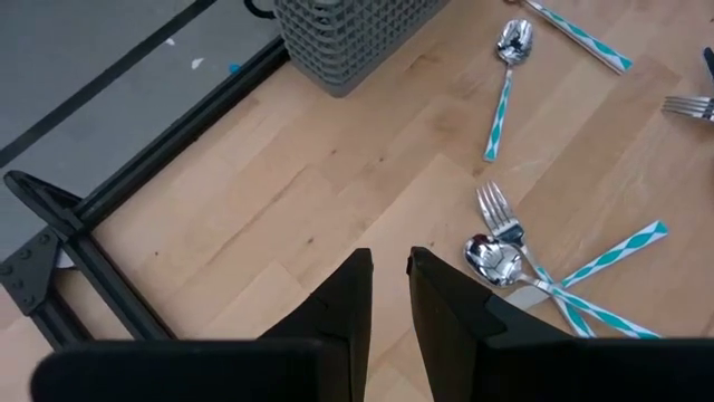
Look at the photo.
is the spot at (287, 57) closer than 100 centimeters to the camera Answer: yes
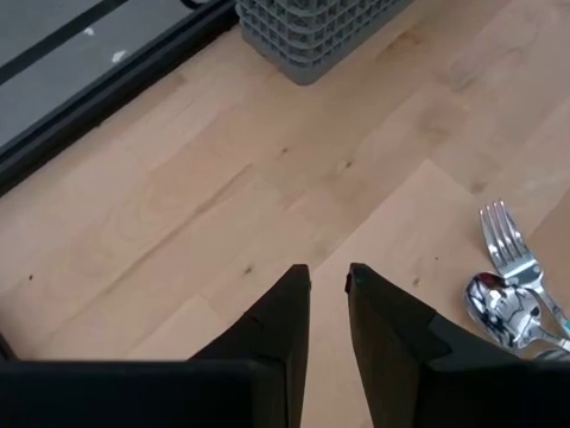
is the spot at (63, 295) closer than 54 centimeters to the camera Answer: yes
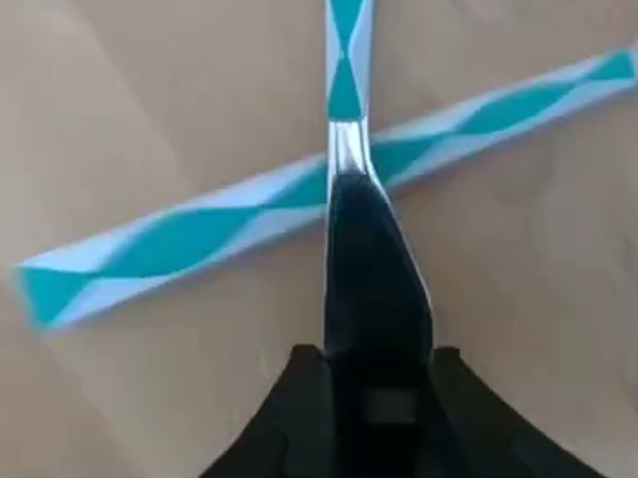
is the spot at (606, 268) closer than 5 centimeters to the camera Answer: no
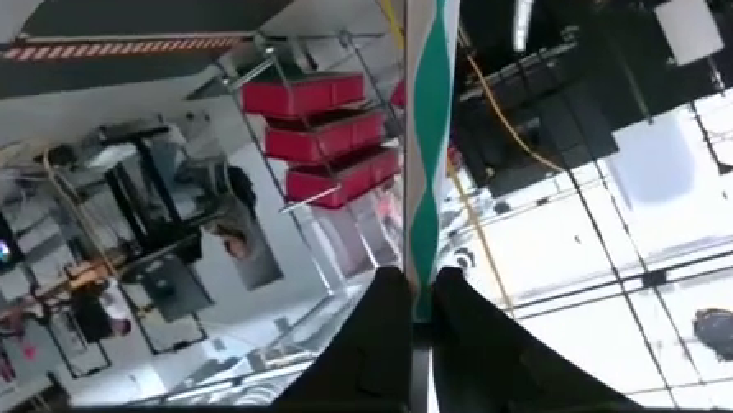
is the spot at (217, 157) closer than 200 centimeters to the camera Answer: no
